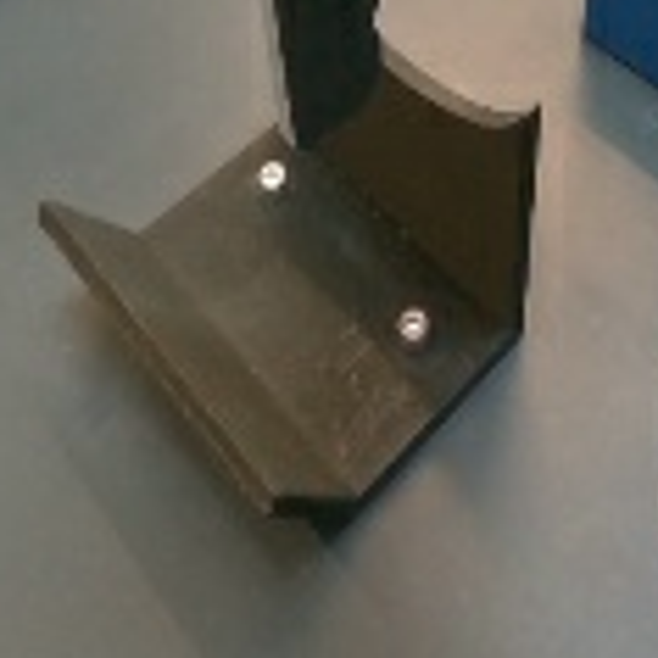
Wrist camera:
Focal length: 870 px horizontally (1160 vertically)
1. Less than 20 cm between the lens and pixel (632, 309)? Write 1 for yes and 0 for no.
0
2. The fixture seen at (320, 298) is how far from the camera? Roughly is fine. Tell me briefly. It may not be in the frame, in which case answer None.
Depth: 31 cm.
